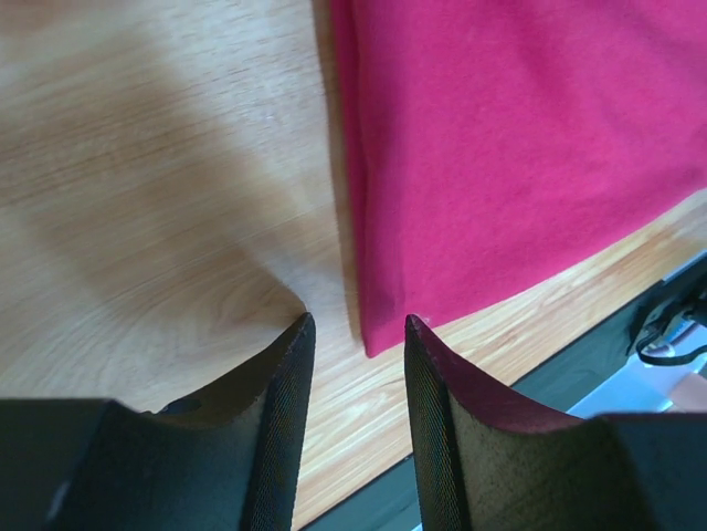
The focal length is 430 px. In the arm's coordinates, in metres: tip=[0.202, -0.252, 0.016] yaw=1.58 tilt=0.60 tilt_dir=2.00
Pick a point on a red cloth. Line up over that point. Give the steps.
Red cloth: pixel (524, 132)
Going straight down, the gripper lands at: (342, 310)
Error right in the picture: about 0.073 m
Error up in the picture: about 0.054 m
Picture right, in the arm's axes = (cos(yaw), sin(yaw)) = (cos(1.58), sin(1.58)) = (-0.009, 1.000)
Picture up, in the arm's axes = (-sin(yaw), cos(yaw)) = (-1.000, -0.009)
Move = error right * picture right + error up * picture up = 0.073 * (-0.009, 1.000) + 0.054 * (-1.000, -0.009) = (-0.055, 0.073) m
Goal = tip + move = (0.202, -0.252) + (-0.055, 0.073) = (0.147, -0.179) m
Distance to move = sqrt((-0.055)^2 + 0.073^2) = 0.091 m
Lined up before moving (within 0.02 m)? 0.091 >= 0.02, so no
